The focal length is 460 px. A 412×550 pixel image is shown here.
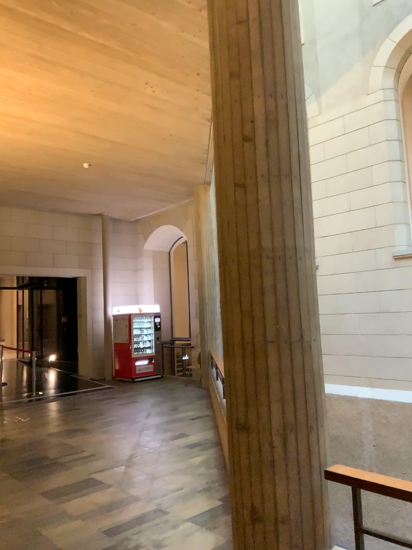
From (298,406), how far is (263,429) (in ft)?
0.68

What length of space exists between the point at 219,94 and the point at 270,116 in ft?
1.19

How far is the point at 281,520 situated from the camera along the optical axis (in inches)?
86.9

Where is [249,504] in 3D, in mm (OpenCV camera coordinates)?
(220, 1184, 2293)

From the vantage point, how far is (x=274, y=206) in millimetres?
2361

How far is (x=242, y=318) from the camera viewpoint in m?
2.39

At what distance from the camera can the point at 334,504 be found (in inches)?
98.3

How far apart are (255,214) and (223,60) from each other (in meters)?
0.92

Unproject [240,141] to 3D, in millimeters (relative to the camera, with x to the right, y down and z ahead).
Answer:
(188, -679, 2438)

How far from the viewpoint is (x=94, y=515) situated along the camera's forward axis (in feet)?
12.8

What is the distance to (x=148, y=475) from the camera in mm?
4727

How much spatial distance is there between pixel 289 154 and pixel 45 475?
4.26m

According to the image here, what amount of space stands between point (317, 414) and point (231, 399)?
442mm

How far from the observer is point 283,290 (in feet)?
7.62

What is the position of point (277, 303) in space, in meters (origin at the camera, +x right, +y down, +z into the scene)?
(0.36, 0.17, 2.31)

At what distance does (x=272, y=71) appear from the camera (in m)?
2.44

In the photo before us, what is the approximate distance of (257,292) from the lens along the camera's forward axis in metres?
2.34
